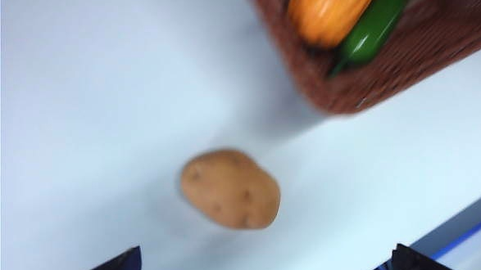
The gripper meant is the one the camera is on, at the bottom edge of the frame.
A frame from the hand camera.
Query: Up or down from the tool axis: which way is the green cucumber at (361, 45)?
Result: up
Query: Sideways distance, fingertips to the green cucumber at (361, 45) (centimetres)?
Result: right 8.1 centimetres
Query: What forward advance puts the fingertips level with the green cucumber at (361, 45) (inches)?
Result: 9.2 inches
